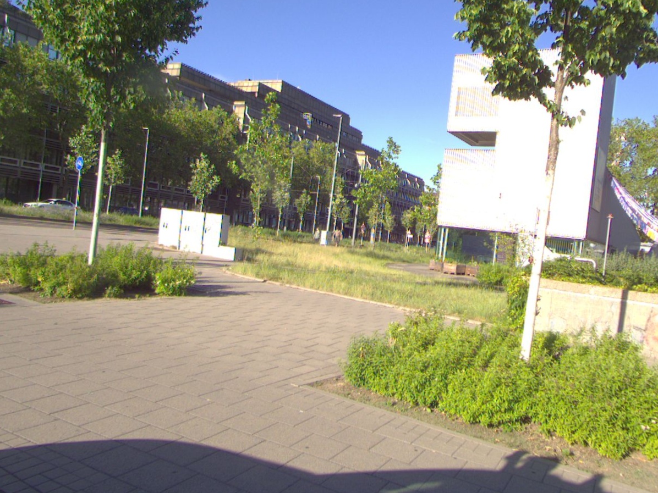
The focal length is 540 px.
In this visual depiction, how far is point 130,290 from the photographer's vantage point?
29.2 feet

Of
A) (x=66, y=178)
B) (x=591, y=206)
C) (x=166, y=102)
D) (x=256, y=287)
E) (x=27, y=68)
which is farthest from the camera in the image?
(x=66, y=178)

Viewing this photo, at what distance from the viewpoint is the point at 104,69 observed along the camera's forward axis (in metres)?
8.97

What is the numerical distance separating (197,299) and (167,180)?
220 ft

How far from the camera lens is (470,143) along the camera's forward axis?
38.0 meters

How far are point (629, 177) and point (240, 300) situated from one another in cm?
7364

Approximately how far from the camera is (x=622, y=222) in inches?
1677

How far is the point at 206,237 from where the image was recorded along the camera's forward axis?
19.6m

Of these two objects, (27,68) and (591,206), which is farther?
(27,68)

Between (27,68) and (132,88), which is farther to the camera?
(27,68)

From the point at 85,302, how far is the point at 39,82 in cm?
5617

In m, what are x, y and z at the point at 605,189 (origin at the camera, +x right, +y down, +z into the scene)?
(18.18, -3.59, 34.00)

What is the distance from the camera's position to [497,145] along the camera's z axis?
33254 millimetres

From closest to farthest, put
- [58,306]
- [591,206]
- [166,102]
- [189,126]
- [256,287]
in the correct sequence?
[58,306], [166,102], [256,287], [591,206], [189,126]

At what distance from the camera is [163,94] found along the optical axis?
9390 mm

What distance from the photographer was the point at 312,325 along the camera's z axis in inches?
304

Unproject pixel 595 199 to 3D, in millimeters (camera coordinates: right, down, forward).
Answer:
(15959, -2719, 31012)

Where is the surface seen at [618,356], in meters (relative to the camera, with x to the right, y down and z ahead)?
(2.67, 0.98, 4.75)

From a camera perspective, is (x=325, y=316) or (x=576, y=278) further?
(x=576, y=278)

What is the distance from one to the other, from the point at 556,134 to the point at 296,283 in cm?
771

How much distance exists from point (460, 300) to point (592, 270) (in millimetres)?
3203

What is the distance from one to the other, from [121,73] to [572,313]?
325 inches

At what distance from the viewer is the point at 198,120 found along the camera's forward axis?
73.3m
